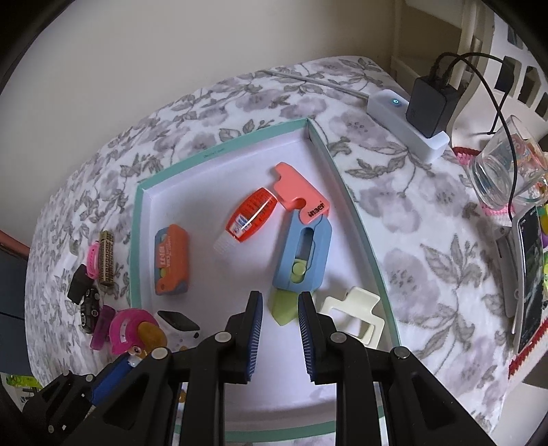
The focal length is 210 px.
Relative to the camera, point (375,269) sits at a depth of fifteen centimetres.
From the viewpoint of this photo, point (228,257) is twenty centimetres away.
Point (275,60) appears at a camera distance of thirty-one centimetres.
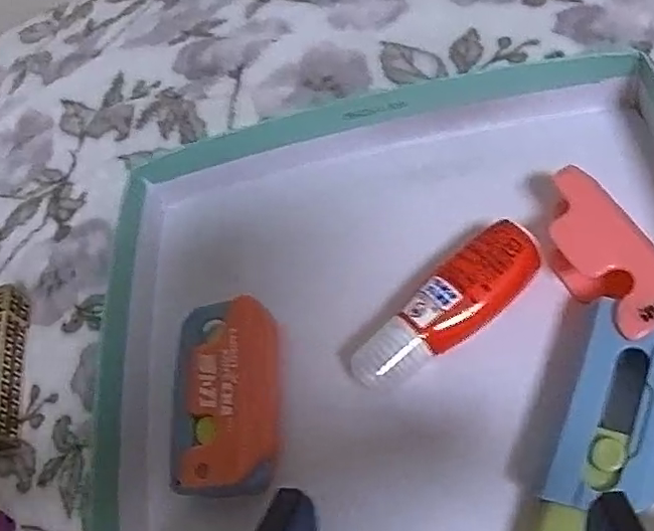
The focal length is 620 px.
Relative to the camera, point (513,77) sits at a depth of twenty-four centimetres.
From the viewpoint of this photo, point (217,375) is twenty-one centimetres away.
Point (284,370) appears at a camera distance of twenty-three centimetres.
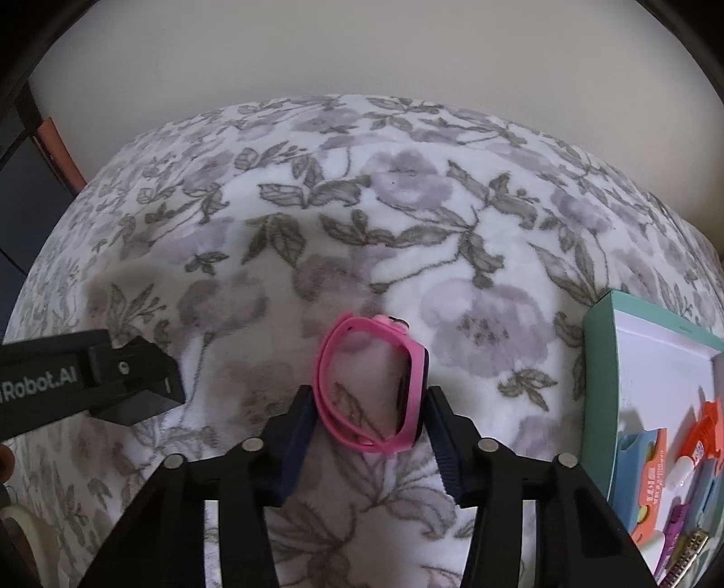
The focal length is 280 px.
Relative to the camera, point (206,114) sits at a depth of thirty-three centimetres.
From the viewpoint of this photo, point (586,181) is nineteen centimetres away.
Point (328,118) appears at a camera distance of twenty-five centimetres.
